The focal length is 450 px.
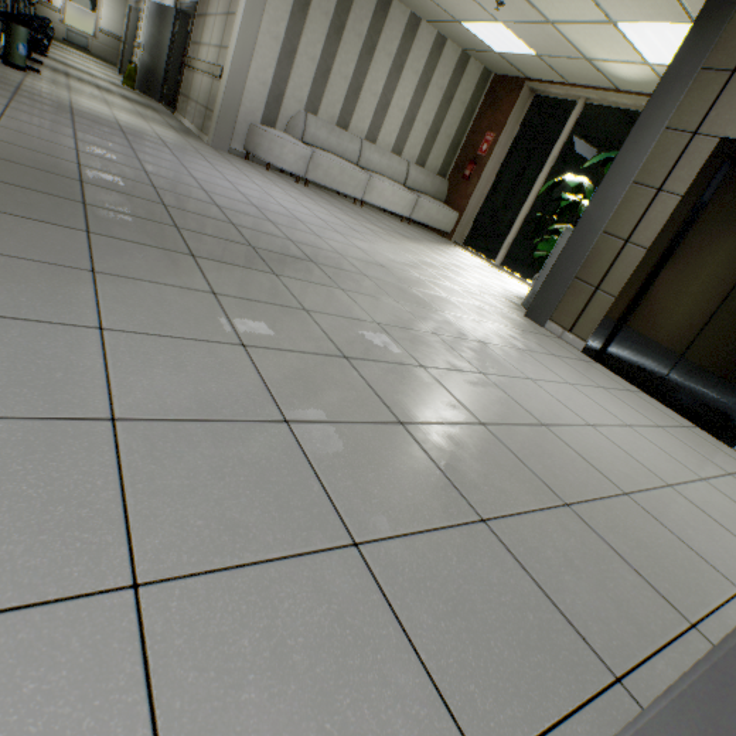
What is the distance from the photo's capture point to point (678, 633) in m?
1.33

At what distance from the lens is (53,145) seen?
137 inches

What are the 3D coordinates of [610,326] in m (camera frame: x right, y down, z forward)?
(2.35, -0.40, 4.38)

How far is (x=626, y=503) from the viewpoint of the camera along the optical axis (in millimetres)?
1956

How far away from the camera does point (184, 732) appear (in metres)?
0.68

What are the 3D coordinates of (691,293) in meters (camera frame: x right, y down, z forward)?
(2.86, -0.66, 3.99)

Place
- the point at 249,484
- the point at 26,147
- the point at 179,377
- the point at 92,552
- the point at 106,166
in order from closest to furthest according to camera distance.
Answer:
1. the point at 92,552
2. the point at 249,484
3. the point at 179,377
4. the point at 26,147
5. the point at 106,166

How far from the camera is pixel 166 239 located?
8.51ft

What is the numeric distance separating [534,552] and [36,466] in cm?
135

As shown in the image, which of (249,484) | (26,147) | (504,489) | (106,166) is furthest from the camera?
(106,166)

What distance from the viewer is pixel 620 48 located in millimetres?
5900

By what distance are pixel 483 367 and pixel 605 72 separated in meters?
6.64

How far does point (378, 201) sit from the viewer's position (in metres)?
8.69

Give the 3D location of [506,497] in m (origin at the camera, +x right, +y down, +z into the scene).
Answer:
(0.49, 0.46, 1.61)

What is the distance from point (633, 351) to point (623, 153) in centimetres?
194

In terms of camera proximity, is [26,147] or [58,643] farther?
[26,147]

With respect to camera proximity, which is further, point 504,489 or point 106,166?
point 106,166

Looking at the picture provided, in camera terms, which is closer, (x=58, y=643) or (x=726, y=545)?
(x=58, y=643)

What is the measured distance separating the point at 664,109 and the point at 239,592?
5.24m

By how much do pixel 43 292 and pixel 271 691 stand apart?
151cm

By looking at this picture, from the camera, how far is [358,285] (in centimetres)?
342

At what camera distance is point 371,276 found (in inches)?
151

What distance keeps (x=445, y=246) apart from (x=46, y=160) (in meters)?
6.54
